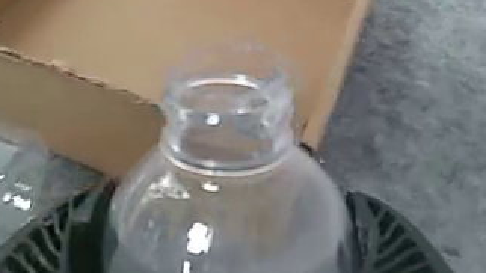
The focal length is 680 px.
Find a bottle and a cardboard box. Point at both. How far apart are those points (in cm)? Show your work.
Bottle: pixel (227, 255), depth ≈ 10.6 cm
Cardboard box: pixel (12, 24), depth ≈ 30.2 cm
Offset in the image plane ≈ 10.3 cm
Depth offset = 30.2 - 10.6 = 19.6 cm
Straight-line distance = √(offset in the image plane² + depth offset²) = √(10.3² + 19.6²) = 22.1 cm
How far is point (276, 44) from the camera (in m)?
0.31
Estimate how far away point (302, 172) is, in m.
0.11
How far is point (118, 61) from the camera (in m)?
0.29
